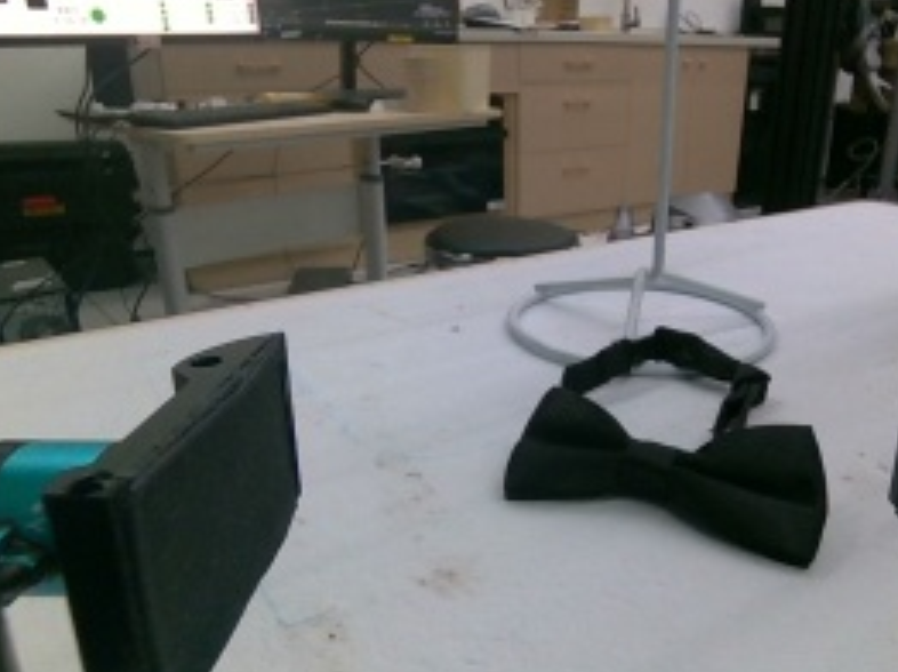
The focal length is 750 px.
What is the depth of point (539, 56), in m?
2.839
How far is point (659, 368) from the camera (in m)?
0.339
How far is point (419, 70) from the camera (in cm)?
170.9
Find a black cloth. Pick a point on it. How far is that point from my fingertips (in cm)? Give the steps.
Where the fingertips would meet: at (585, 388), depth ≈ 11.4 cm
Black cloth: at (742, 485), depth ≈ 22.6 cm
Ahead = object depth - fingertip depth = 22.6 - 11.4 = 11.2 cm
Right of the fingertips ≈ 5.7 cm
Down from the fingertips ≈ 3.7 cm
Straight-line distance = √(ahead² + right² + down²) = √(11.2² + 5.7² + 3.7²) = 13.1 cm
